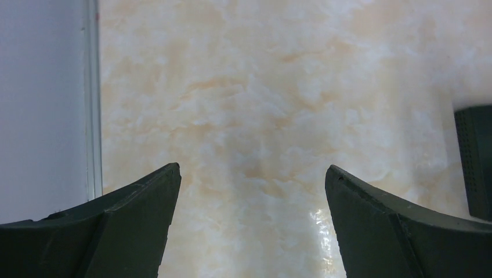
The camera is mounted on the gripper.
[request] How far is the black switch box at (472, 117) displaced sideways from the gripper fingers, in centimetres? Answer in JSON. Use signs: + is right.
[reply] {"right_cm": 19}
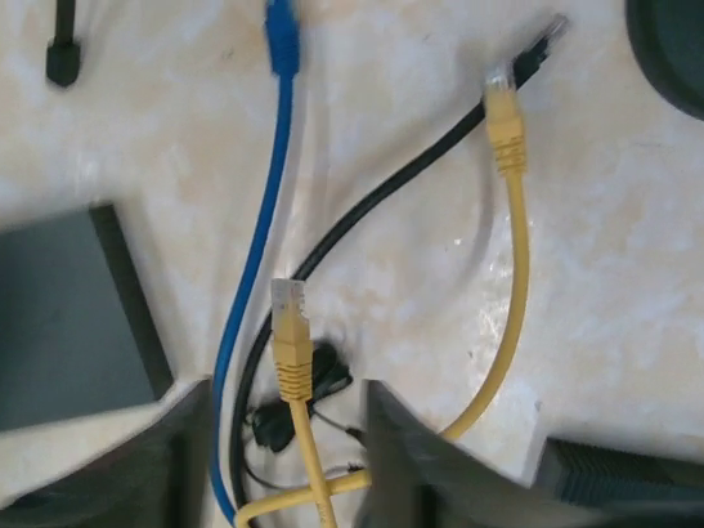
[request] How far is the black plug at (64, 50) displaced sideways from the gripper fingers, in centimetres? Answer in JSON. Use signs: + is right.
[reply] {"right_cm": -10}
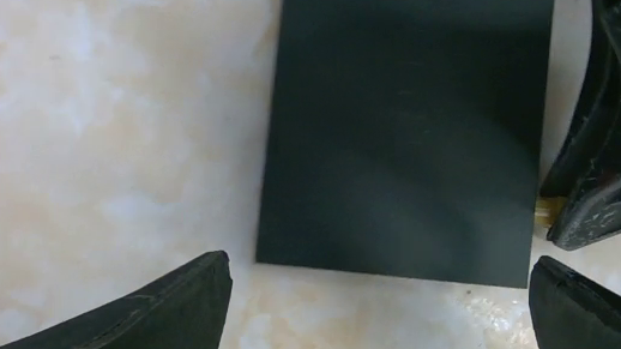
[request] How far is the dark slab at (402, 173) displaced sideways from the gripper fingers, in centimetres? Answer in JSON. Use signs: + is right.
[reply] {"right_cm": 1}
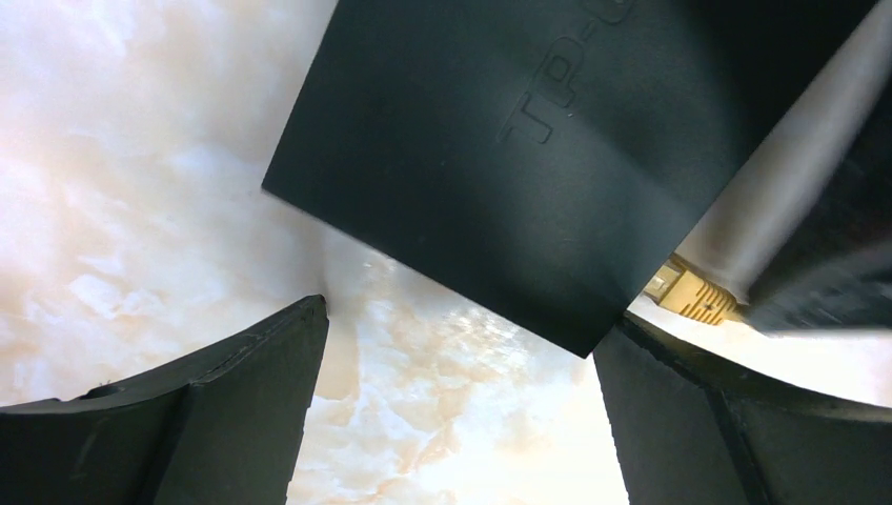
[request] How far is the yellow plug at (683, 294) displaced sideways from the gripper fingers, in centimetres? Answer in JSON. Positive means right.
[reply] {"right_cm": 7}
